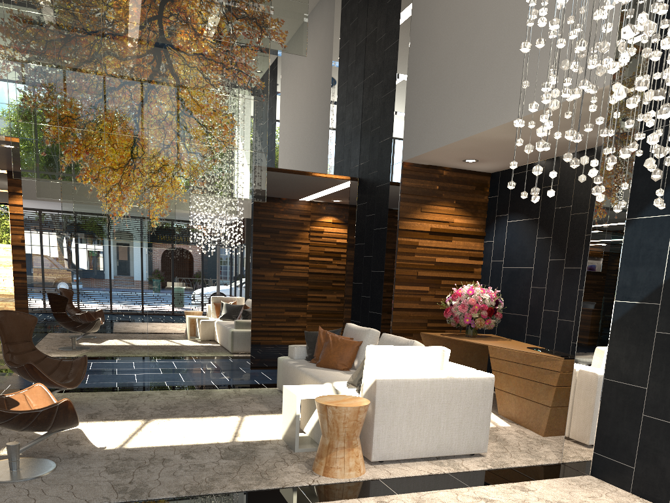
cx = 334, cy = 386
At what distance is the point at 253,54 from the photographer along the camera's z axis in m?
6.50

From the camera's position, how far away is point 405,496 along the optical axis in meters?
3.63

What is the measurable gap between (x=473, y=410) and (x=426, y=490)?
0.94 meters

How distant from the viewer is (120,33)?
5997 mm

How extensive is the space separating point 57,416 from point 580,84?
11.0 feet

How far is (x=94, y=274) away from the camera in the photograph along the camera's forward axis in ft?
23.6

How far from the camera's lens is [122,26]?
19.7 ft

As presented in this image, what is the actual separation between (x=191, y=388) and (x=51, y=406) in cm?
320

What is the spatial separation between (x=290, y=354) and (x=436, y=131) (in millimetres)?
2934

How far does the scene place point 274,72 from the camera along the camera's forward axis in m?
7.48

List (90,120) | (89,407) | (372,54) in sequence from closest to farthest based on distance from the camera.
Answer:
(89,407), (90,120), (372,54)

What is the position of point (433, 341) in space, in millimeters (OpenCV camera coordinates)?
(1252, -580, 7174)

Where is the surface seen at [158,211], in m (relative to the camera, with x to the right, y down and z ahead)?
(-2.03, -2.01, 6.47)

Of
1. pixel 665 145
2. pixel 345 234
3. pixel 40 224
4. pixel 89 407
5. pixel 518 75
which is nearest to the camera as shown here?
pixel 665 145

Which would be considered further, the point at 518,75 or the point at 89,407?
the point at 89,407

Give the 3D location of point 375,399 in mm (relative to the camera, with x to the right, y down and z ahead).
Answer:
(293, 92, 4106)

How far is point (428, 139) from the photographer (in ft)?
20.7

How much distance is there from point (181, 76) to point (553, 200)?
4.38m

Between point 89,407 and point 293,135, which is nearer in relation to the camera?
point 89,407

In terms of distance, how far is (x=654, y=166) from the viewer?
2.85m

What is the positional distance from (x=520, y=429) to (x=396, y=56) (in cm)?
485

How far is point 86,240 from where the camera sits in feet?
23.3

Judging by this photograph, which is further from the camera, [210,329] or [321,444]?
[210,329]
